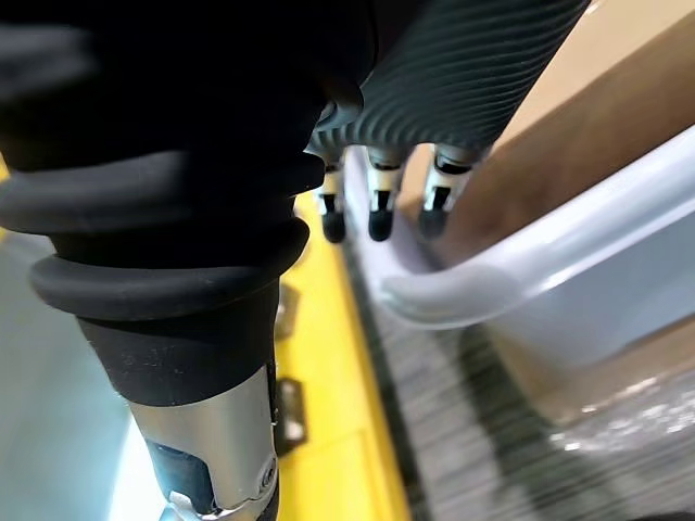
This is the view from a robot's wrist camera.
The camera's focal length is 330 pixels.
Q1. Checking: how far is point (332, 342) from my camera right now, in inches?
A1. 21.5 in

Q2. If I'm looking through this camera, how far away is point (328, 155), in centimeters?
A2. 11.6 cm

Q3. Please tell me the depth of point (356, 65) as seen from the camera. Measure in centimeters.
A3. 6.1 cm

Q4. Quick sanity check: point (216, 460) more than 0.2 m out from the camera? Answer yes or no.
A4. No

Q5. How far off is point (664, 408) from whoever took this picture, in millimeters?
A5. 394 mm

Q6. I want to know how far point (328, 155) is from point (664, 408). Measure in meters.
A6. 0.531 m

